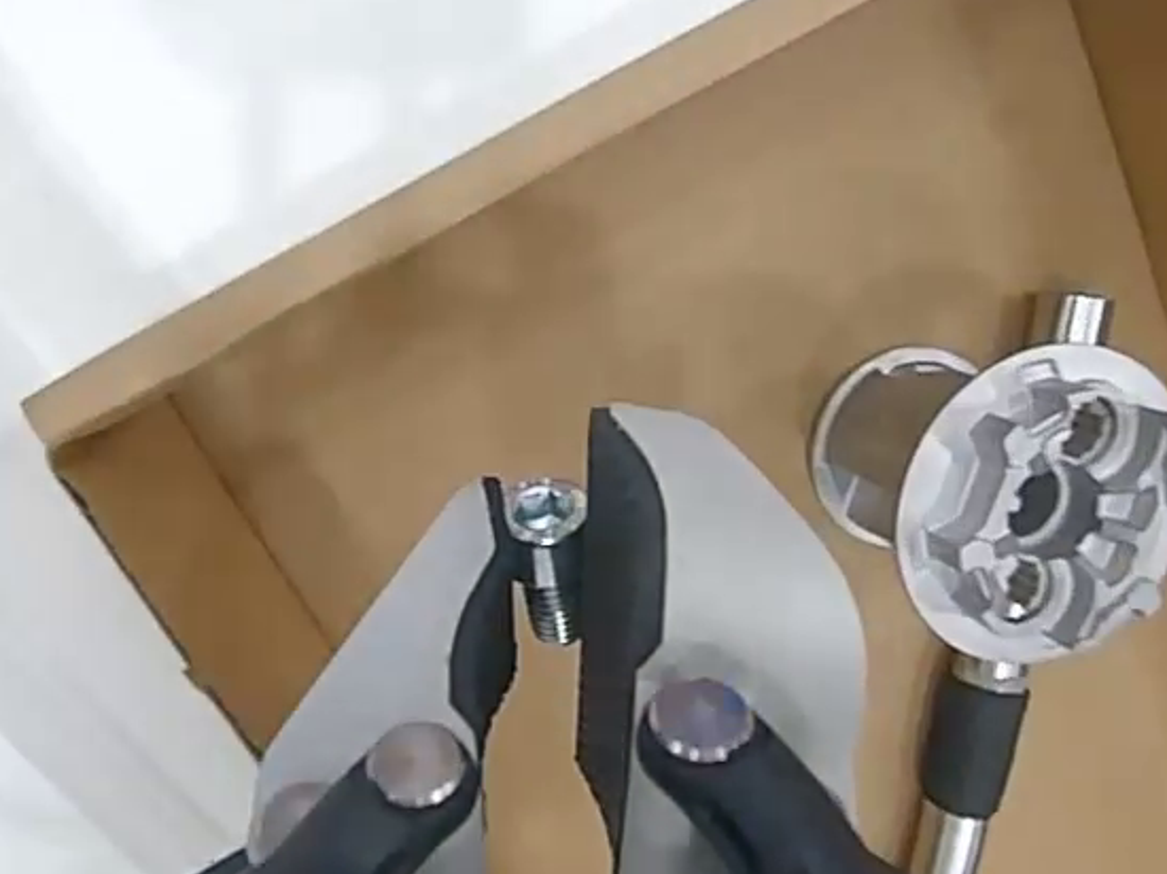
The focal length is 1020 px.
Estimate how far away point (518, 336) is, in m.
0.212
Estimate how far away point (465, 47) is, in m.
0.199
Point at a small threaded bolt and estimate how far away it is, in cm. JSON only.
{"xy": [542, 505], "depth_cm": 12.0}
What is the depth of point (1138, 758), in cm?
26.4
